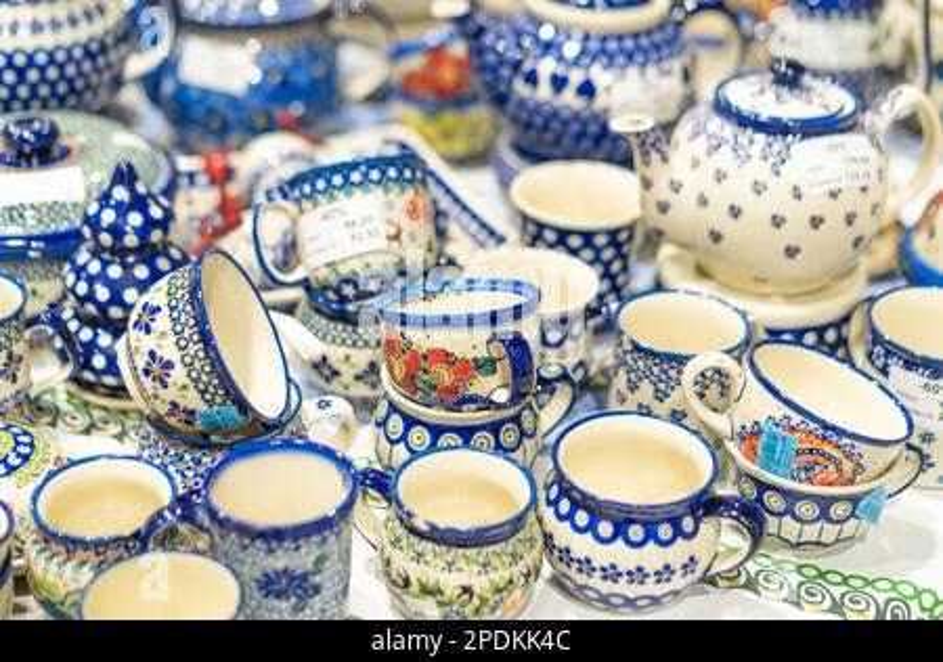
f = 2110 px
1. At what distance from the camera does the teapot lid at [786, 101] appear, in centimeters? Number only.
132
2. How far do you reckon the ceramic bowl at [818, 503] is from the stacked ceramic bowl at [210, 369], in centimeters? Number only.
35
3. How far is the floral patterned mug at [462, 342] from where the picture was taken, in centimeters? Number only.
118
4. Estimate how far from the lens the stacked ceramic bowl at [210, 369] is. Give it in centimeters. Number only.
118
